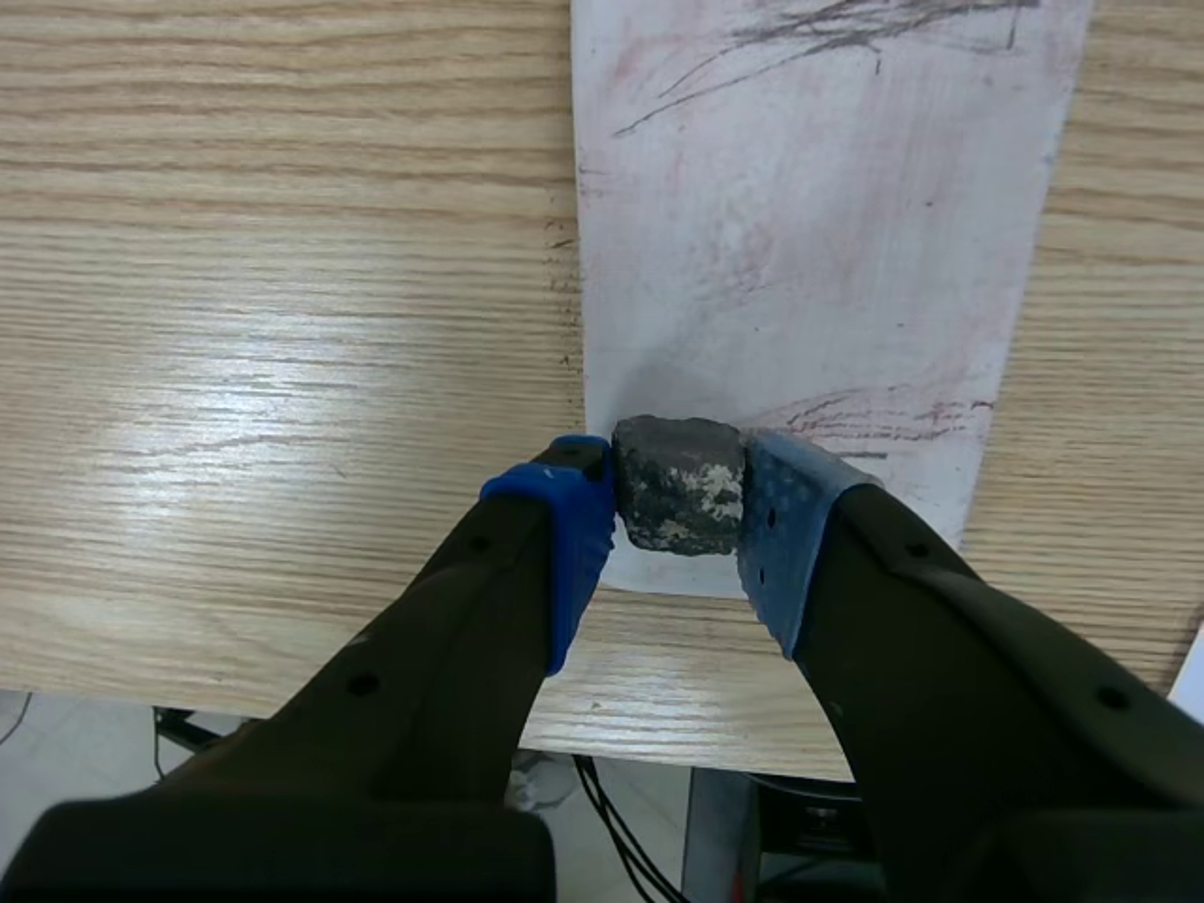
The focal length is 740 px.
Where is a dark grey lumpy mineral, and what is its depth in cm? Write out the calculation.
Location: (680, 469)
Opposite edges: (617, 485), (742, 485)
Apparent size = 742 - 617 = 125 px
Real size: about 2.2 cm
Distance from the camera = focal length * real size / apparent size = 740 * 2.2 / 125 = 13.0 cm
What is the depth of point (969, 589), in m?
0.089
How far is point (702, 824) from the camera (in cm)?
49.1
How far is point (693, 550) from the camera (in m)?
0.135
